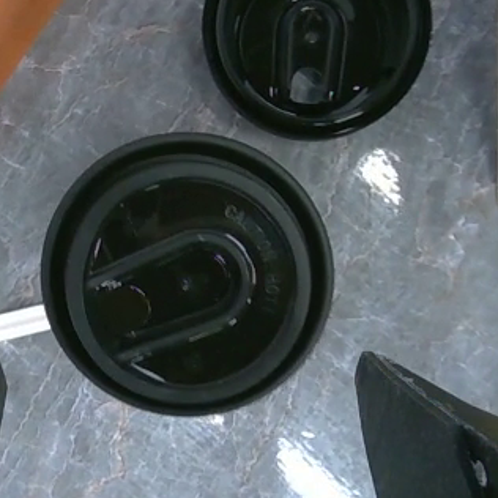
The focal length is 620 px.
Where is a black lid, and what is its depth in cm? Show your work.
Location: (319, 8)
Endpoints: (204, 26), (431, 26)
Size in the image = 431 − 204 = 227 px
Actual size ≈ 8.9 cm
Distance from the camera = focal length × actual size / size in the image = 620 × 8.9 / 227 = 24.3 cm
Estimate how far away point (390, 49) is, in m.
0.25
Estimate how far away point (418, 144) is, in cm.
26.8
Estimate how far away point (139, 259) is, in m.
0.17
